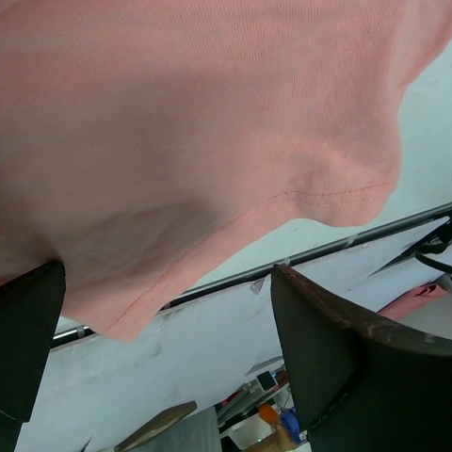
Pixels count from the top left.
The salmon-orange t-shirt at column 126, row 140 lies ahead of the gripper tips, along the gripper axis, by 8 mm.
With the gripper as reference, the salmon-orange t-shirt sits to the left.
